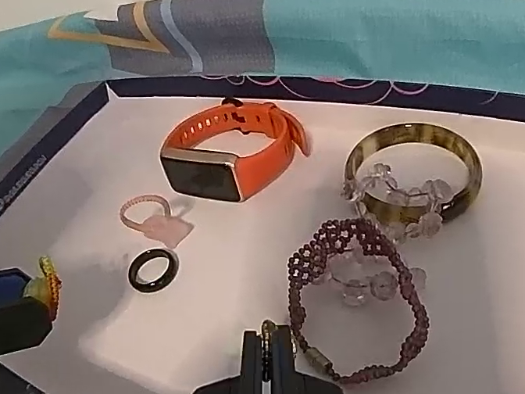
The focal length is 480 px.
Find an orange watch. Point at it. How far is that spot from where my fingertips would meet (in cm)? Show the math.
Where the fingertips would meet: pixel (265, 358), depth ≈ 12.9 cm
Orange watch: pixel (200, 174), depth ≈ 22.2 cm
Forward = object depth − fingertip depth = 22.2 − 12.9 = 9.3 cm
Right of the fingertips ≈ -3.0 cm
Down from the fingertips ≈ -6.1 cm
Total distance = √(forward² + right² + down²) = √(9.3² + (-3.0)² + (-6.1)²) = 11.5 cm
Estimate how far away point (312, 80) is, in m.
0.233
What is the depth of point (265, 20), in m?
0.307
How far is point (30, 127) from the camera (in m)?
0.346
